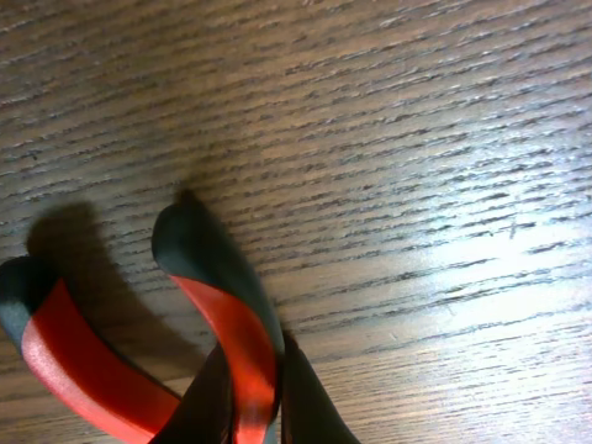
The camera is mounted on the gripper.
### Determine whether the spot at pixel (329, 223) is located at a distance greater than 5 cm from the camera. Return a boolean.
true

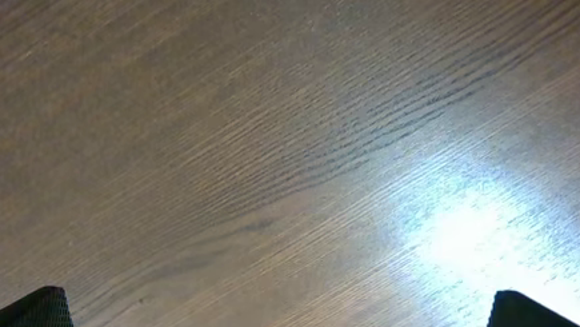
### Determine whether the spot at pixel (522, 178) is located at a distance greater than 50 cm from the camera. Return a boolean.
false

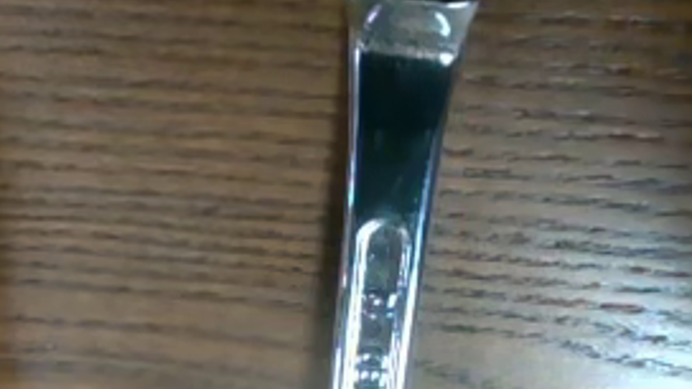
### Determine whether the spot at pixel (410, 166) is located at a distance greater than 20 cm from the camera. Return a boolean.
false

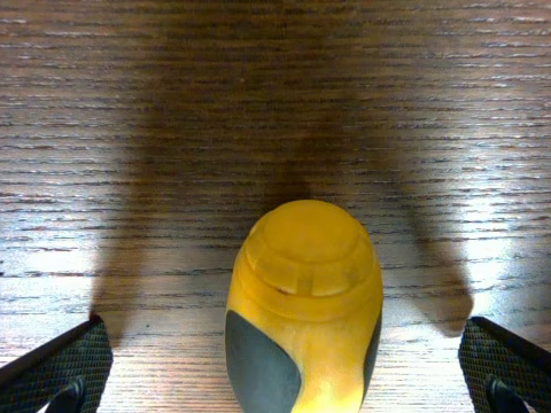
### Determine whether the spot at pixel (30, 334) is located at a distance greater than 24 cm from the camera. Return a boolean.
false

